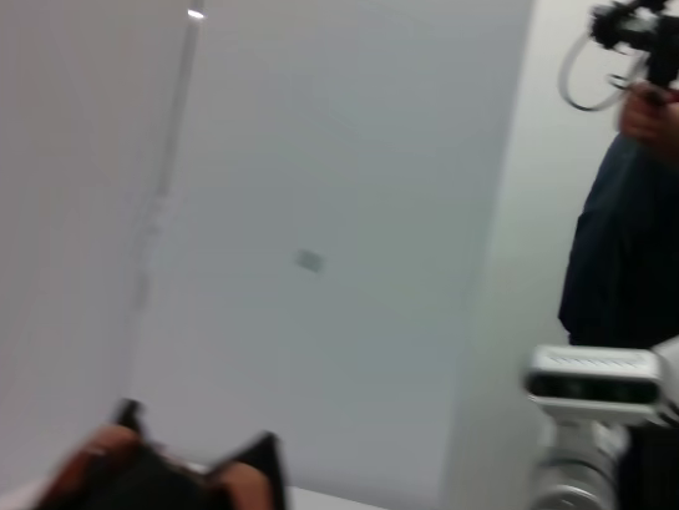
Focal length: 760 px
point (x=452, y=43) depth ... 0.841 m
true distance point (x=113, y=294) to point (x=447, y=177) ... 0.397 m
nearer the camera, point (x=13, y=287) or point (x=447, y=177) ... point (x=13, y=287)
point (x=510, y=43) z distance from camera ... 0.830 m
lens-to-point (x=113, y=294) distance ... 0.861 m
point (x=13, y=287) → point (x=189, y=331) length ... 0.255 m
